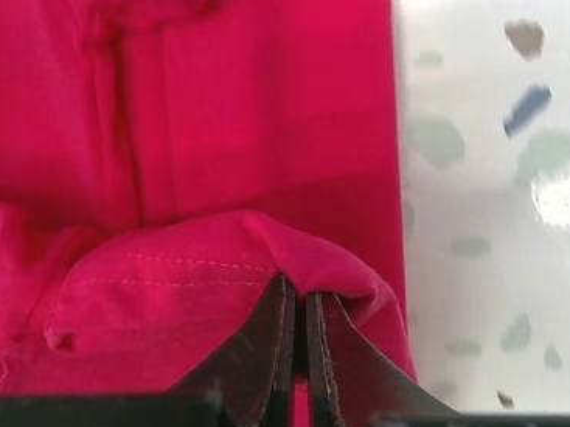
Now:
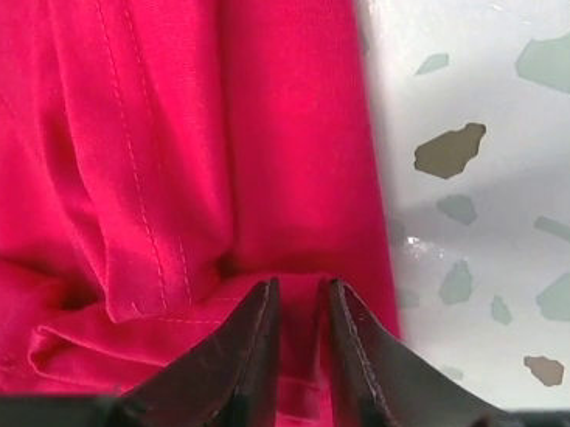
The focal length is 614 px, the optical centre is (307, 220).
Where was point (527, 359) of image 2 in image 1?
[509, 27]
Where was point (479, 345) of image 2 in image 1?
[462, 18]
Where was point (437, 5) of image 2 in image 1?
out of view
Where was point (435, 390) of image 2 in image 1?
on the gripper
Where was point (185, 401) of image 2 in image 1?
on the gripper
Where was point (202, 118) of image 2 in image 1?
out of view
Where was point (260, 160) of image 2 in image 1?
out of view
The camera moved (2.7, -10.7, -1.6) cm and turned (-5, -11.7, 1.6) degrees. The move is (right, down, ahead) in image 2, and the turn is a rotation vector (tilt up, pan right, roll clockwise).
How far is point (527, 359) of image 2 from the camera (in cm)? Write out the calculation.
In image 1: (509, 27)
Lens distortion: small
Corrected for the turn = (509, 27) rotated by (5, 11.7, -1.6) degrees = (663, -64)
Disparity in y = -64 − 359 = -423 px
Pixels from centre = -64 − 220 = -284 px
Depth = (focal length × move down − pixels from centre × move ahead) ÷ disparity = (614 × (-10.7) − (-284) × (-1.6)) ÷ (-423) = (-6569.8 − 454.4) ÷ (-423) = -7024.2 ÷ (-423) = 16.6 cm
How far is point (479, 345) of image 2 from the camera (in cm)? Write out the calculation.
In image 1: (462, 18)
Lens distortion: small
Corrected for the turn = (462, 18) rotated by (5, 11.7, -1.6) degrees = (606, -69)
Disparity in y = -69 − 345 = -414 px
Pixels from centre = -69 − 220 = -289 px
Depth = (focal length × move down − pixels from centre × move ahead) ÷ disparity = (614 × (-10.7) − (-289) × (-1.6)) ÷ (-414) = (-6569.8 − 462.4) ÷ (-414) = -7032.2 ÷ (-414) = 17.0 cm
